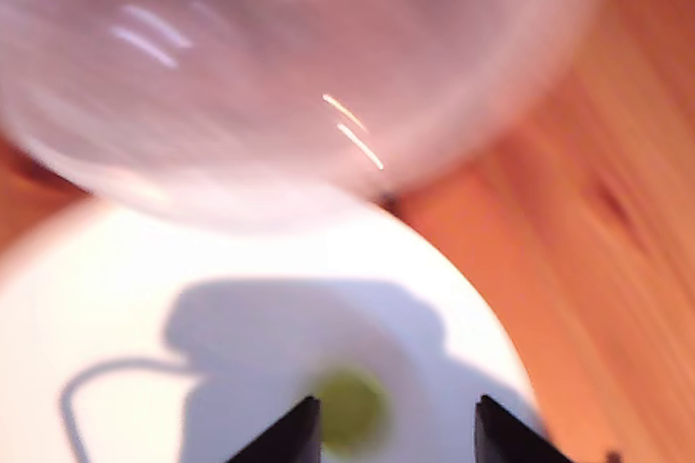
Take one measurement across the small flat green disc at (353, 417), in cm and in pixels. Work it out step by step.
Physical size: about 3.0 cm
Edge pixels: (344, 368), (361, 454)
Apparent size = sqrt((361 - 344)^2 + (454 - 368)^2) = 88 px
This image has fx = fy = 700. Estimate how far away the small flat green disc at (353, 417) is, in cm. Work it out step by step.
Depth = focal length * physical size / apparent size = 700 * 3.0 / 88 = 23.9 cm
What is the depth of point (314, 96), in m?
0.30
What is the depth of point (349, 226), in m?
0.26
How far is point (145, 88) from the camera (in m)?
0.29
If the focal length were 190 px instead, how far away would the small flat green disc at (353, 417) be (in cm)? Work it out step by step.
Depth = focal length * physical size / apparent size = 190 * 3.0 / 88 = 6.5 cm
